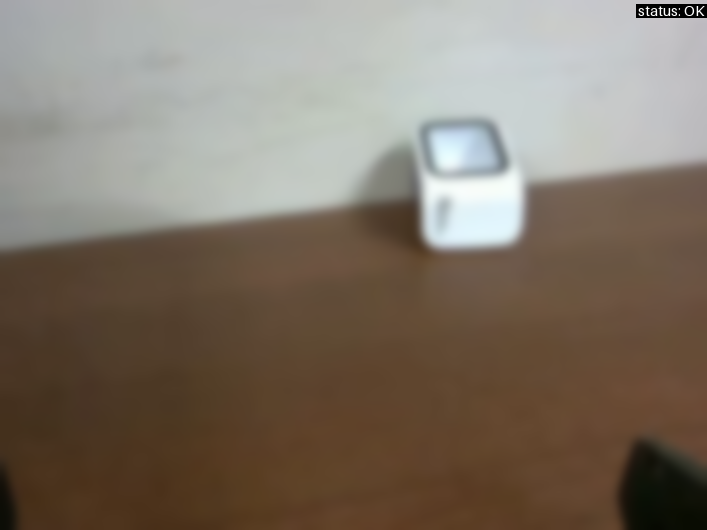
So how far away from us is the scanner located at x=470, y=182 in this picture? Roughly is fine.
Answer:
503 millimetres
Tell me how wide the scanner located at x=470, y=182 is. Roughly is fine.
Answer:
93 millimetres
